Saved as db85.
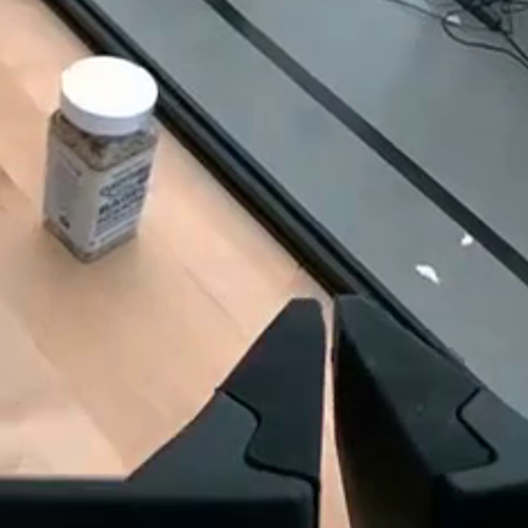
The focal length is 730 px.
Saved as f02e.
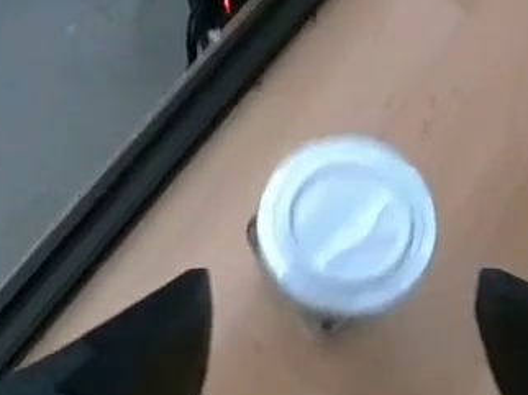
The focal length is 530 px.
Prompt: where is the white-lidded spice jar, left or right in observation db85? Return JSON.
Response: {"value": "left"}

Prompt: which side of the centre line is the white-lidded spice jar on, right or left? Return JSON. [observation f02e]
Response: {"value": "right"}

